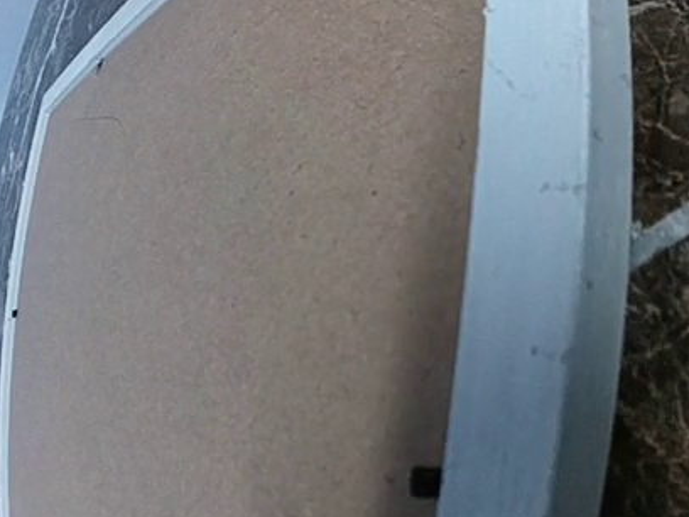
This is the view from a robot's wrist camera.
1. Depth reading at the surface at column 272, row 198 in cm? Return JSON.
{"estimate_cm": 14.1}
2. Depth reading at the surface at column 41, row 54 in cm? Return JSON.
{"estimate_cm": 42.0}
3. Depth reading at the surface at column 132, row 220 in cm? Return JSON.
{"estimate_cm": 20.6}
4. Depth reading at the surface at column 39, row 230 in cm? Return JSON.
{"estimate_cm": 29.9}
5. Depth reading at the surface at column 169, row 223 in cm? Return JSON.
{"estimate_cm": 18.2}
6. Depth reading at the surface at column 100, row 66 in cm? Return JSON.
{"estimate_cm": 26.8}
7. What's the depth to the surface at column 642, row 122 in cm? Return JSON.
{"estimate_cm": 9.1}
